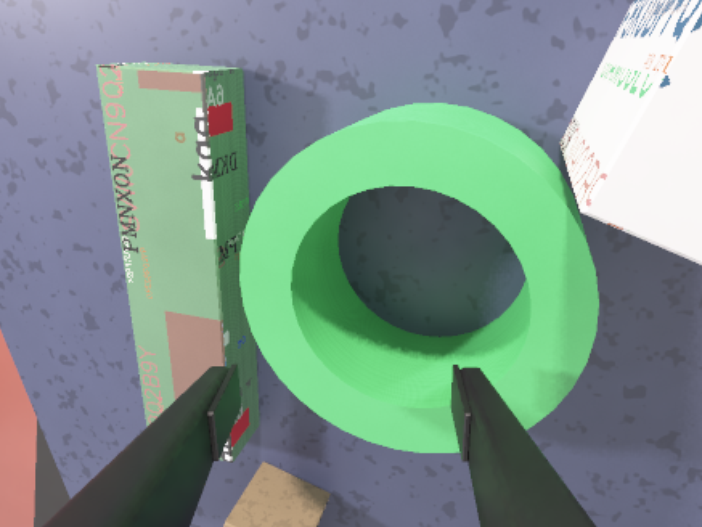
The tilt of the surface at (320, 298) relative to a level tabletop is 90 deg.
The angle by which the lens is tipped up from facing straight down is 28 deg.
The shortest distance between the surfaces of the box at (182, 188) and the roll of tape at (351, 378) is 0.8 inches.
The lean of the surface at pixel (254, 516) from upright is 0 deg.
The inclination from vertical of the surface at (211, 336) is 90 deg.
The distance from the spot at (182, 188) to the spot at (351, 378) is 3.6 inches.
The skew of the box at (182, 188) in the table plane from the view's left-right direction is 89 deg.
